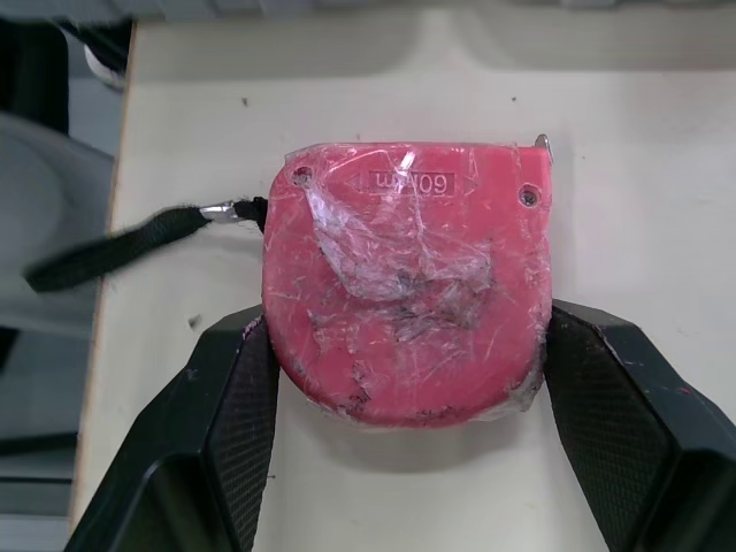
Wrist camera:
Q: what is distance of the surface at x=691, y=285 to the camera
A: 10.0 centimeters.
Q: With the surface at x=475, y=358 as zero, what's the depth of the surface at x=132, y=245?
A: 2.8 centimeters.
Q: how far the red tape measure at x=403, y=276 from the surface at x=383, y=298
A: 0.5 centimeters.
